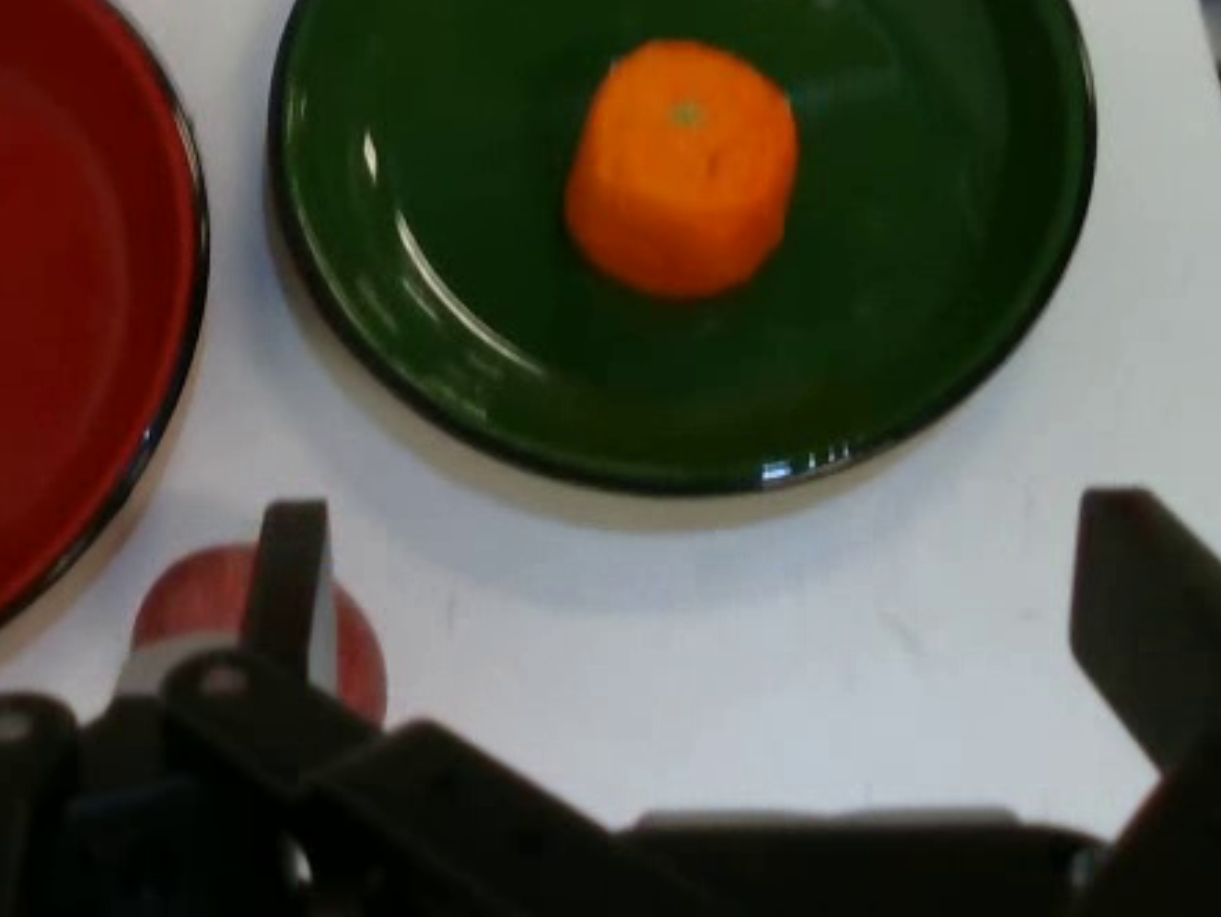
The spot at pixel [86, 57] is 26 mm above the table.
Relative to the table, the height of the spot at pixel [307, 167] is 25 mm.
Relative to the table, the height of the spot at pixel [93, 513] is 36 mm.
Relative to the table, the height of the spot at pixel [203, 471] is 0 mm.
